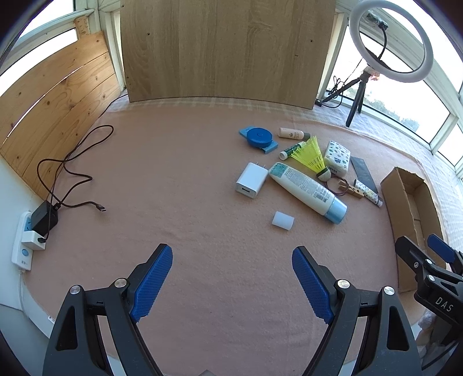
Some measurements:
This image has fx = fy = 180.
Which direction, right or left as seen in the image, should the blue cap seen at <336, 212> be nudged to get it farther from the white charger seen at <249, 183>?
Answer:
right
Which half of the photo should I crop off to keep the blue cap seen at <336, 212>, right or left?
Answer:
left
